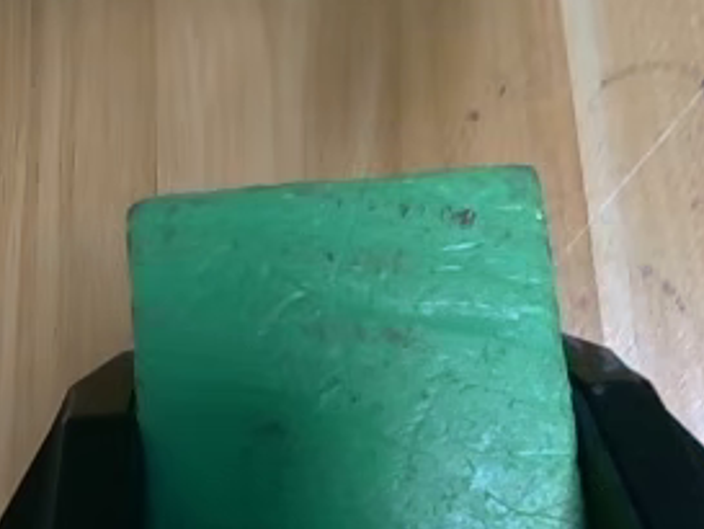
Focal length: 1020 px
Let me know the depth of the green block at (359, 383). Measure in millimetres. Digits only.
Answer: 101
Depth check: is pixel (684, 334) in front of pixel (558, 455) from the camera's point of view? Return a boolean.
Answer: False
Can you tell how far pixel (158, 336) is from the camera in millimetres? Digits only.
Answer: 102
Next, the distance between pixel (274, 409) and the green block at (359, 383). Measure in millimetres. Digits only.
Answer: 9
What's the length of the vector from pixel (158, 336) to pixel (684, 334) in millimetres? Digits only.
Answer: 117
